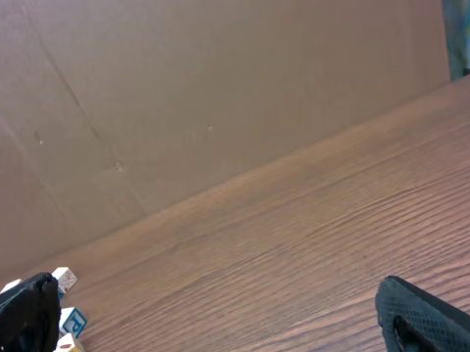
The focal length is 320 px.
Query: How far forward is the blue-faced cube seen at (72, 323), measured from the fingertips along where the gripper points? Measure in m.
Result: 0.22 m
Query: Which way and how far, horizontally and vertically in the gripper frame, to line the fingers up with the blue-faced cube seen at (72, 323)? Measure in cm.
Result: 20 cm left / 27 cm down
